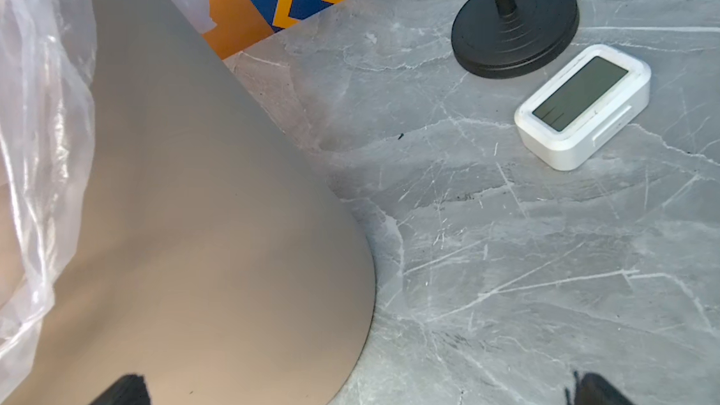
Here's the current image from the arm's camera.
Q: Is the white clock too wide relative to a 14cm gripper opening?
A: no
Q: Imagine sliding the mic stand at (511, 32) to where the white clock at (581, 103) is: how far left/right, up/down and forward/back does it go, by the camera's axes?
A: 2.2cm to the right, 6.7cm down, 7.9cm back
